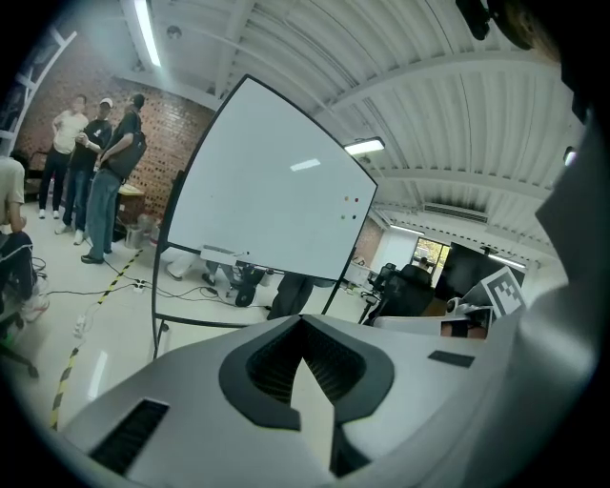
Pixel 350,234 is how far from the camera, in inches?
43.1
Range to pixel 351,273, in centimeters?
450.4
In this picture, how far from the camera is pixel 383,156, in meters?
2.309
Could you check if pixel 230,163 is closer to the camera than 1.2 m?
Yes
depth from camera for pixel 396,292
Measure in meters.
1.306
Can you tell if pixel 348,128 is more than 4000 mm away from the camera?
No
